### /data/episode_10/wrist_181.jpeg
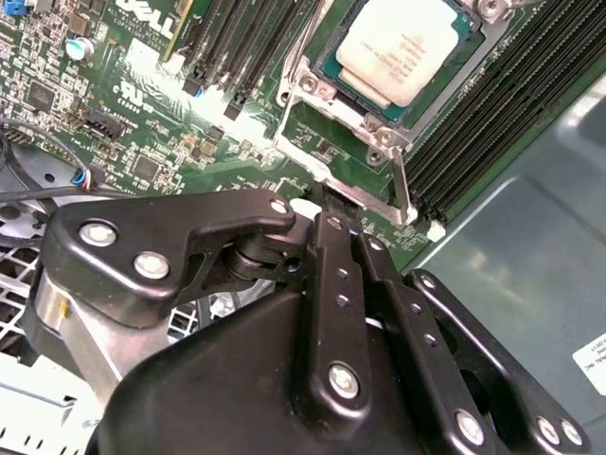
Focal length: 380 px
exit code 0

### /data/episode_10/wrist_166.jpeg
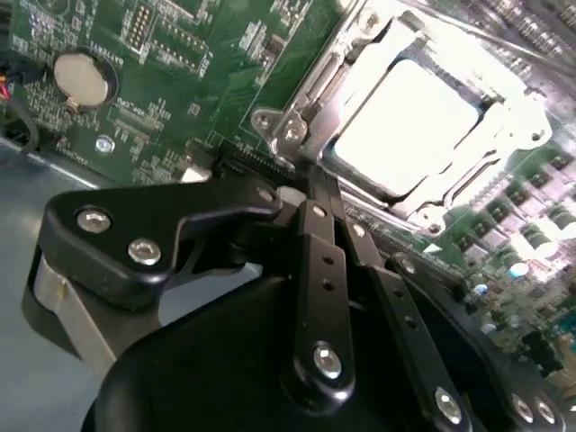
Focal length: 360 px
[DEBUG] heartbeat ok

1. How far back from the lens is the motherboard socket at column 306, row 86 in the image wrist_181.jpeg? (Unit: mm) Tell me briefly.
Depth: 175 mm.
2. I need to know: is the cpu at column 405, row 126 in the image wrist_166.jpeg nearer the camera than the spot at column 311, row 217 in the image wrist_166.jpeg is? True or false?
False.
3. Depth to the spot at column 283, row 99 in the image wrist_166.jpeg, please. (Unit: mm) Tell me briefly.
139 mm from the camera.
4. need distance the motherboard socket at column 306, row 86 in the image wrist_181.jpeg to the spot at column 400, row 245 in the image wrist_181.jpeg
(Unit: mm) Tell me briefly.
approx 111 mm
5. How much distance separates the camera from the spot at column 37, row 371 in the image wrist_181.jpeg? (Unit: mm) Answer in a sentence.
The depth is 180 mm.
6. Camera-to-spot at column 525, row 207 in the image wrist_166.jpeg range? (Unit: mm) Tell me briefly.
Estimated at 152 mm.
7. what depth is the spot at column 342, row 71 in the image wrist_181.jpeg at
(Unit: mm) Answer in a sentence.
The spot at column 342, row 71 in the image wrist_181.jpeg sits about 171 mm away.
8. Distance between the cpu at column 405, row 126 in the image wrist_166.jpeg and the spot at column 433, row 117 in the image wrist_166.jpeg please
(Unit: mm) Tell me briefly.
Looks like 10 mm.
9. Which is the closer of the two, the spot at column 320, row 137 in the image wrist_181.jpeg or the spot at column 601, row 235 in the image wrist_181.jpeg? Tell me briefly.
the spot at column 601, row 235 in the image wrist_181.jpeg
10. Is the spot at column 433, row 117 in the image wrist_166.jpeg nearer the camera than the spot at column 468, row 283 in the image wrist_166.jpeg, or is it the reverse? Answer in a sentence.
The spot at column 433, row 117 in the image wrist_166.jpeg is closest.
